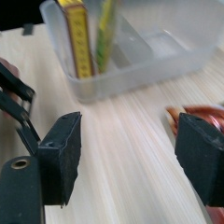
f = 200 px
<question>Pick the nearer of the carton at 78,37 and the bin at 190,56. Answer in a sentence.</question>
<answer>The carton at 78,37 and the bin at 190,56 differ in depth, and the closer of them is the carton.</answer>
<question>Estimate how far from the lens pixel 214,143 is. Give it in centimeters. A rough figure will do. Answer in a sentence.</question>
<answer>The camera sees pixel 214,143 at a depth of 7 centimeters.</answer>
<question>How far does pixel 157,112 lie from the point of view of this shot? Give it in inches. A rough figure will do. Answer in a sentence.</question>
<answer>From where the picture was taken, pixel 157,112 is about 11 inches away.</answer>
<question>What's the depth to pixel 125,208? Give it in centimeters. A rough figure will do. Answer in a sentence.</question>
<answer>The z-distance from the camera to pixel 125,208 is 20 centimeters.</answer>
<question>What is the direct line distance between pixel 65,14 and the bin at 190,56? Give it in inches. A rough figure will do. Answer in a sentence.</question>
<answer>Taking depth into account, pixel 65,14 and the bin at 190,56 are 7 inches apart.</answer>
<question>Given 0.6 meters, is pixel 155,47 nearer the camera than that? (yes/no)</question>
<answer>yes</answer>
